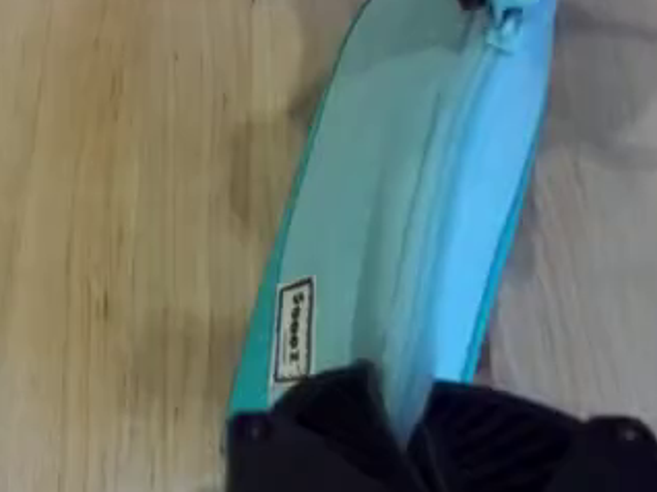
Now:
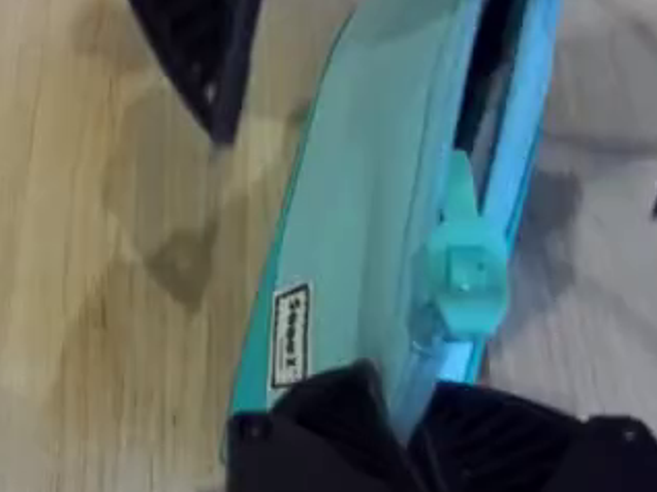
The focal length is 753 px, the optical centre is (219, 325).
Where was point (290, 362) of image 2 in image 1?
[293, 357]
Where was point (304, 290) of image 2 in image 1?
[308, 284]
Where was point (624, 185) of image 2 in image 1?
[627, 180]
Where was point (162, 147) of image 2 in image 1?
[164, 141]
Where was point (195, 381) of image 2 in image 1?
[196, 374]
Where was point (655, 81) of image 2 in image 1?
out of view
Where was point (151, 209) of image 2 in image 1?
[154, 203]
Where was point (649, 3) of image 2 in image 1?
out of view
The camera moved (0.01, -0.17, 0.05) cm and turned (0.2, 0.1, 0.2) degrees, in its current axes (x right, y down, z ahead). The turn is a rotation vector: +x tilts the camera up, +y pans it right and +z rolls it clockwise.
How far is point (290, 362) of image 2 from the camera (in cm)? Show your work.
In image 1: (293, 357)
Lens distortion: small
Corrected for the turn = (293, 357) rotated by (-0.2, -0.1, -0.2) degrees = (292, 359)
Shift in y = 359 − 362 = -3 px, too small to triangulate
Depth by eye ≈ 22.1 cm
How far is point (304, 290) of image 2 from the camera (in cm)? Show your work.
In image 1: (308, 284)
Lens distortion: small
Corrected for the turn = (308, 284) rotated by (-0.2, -0.1, -0.2) degrees = (307, 286)
Shift in y = 286 − 290 = -4 px, too small to triangulate
Depth by eye ≈ 22.6 cm
